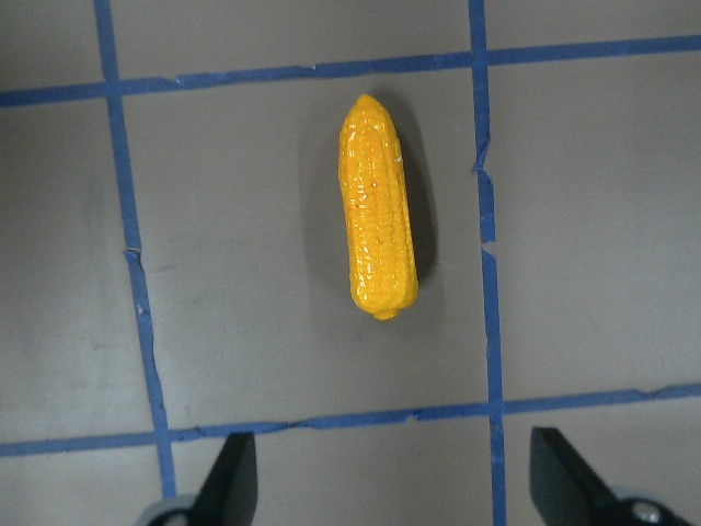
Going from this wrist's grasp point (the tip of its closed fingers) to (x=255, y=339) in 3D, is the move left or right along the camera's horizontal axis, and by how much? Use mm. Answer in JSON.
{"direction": "left", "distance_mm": 81}

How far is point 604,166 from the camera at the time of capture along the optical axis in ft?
1.10

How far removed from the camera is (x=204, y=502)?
0.352 ft

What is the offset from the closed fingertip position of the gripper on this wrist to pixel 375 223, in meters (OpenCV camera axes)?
(0.000, -0.082, 0.143)

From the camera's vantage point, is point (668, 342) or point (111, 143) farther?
point (668, 342)

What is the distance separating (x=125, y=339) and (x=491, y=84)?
0.30 m

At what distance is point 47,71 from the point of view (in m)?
0.32

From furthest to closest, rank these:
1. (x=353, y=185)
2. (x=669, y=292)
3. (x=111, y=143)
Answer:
1. (x=669, y=292)
2. (x=111, y=143)
3. (x=353, y=185)

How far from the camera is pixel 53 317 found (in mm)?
343

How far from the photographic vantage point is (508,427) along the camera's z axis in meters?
0.36

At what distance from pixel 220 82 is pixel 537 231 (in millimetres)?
230

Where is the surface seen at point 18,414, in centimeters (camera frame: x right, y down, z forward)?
(-23.8, 10.9, 35.3)

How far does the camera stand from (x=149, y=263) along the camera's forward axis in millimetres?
339

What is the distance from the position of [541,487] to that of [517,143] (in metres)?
0.25

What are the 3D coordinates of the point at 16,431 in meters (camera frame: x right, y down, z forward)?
(-0.240, 0.121, 0.354)

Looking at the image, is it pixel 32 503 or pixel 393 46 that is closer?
pixel 393 46

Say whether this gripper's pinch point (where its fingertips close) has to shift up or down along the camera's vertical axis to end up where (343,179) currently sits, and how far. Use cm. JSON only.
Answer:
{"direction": "up", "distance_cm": 10.9}

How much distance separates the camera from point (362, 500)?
1.204 feet

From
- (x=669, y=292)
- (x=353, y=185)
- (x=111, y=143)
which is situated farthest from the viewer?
(x=669, y=292)

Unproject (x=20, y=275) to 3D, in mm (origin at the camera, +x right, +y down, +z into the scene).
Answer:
(-226, 11, 339)

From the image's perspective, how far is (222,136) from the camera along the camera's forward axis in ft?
1.08

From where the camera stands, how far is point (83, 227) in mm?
335

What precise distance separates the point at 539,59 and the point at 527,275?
141 millimetres

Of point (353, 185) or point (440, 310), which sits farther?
point (440, 310)

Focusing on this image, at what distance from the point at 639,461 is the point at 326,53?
361 millimetres

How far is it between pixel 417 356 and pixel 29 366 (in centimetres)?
26.9

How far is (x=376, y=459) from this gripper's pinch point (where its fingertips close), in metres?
0.22
